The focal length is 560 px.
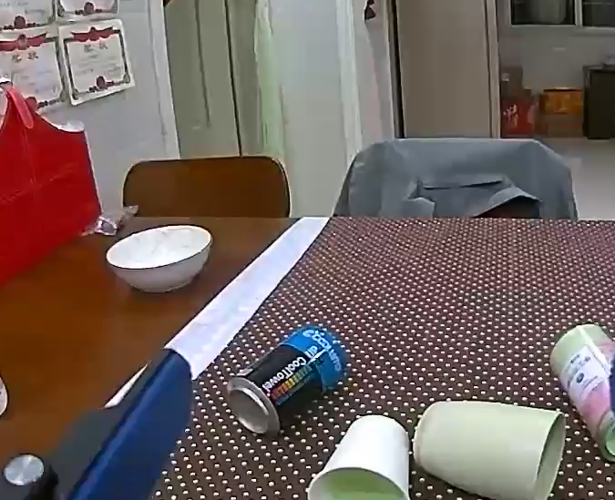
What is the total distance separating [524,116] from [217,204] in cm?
407.5

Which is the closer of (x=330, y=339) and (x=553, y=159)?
(x=330, y=339)

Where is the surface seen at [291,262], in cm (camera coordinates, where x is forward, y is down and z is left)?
(88.1, 2.0, 2.6)

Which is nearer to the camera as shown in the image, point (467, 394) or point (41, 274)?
point (467, 394)

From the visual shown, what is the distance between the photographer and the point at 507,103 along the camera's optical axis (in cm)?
461.0

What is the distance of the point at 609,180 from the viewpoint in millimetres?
3326

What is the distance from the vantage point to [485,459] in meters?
0.373

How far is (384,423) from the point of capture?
1.425 feet

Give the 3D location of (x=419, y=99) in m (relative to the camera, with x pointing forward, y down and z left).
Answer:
(4.019, -1.122, -0.825)

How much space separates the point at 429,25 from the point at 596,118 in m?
1.843

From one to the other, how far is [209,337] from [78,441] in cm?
61.8

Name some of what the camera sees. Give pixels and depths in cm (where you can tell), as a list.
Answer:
- pale green cup (489,452): 37.2 cm
- green-pink tube (590,388): 42.2 cm
- brown dotted cloth (485,301): 69.8 cm
- white bowl (158,257)
- blue-black can (290,378): 50.8 cm
- white paper cup (361,479): 39.9 cm

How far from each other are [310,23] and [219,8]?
17.51 inches

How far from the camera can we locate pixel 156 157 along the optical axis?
1.765 metres

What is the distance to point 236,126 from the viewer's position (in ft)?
8.822

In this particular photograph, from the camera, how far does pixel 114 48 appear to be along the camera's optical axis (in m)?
1.489

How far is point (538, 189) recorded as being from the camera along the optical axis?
3.701 feet
